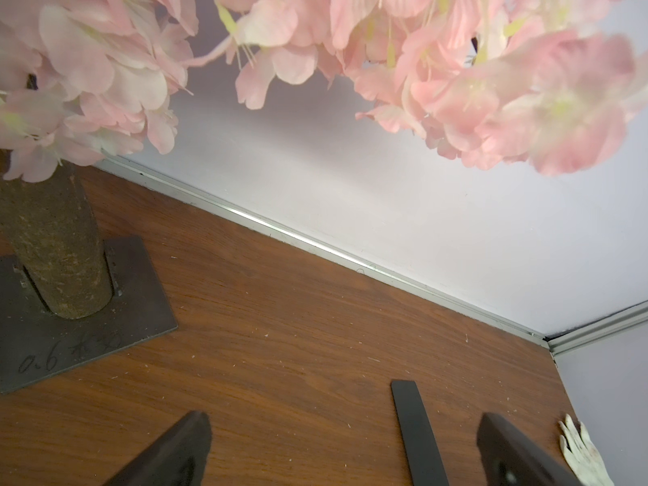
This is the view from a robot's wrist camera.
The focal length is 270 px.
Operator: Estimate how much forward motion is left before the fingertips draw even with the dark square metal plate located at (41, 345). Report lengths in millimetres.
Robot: 139 millimetres
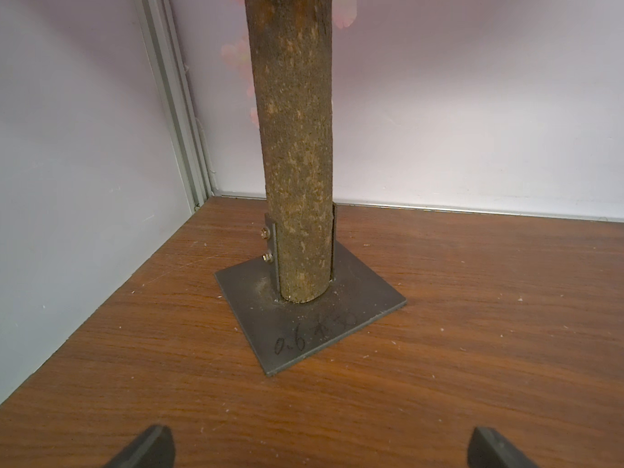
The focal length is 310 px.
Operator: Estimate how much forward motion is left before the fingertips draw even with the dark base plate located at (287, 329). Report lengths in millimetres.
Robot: 136 millimetres
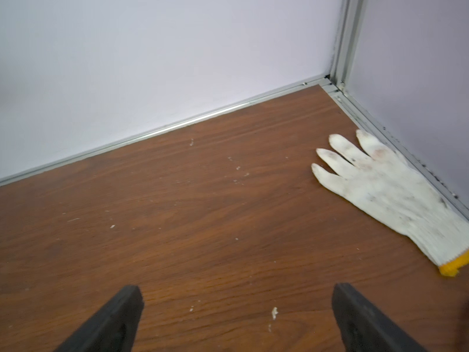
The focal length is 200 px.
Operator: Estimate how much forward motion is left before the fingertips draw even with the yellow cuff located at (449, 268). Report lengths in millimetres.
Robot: 87 millimetres
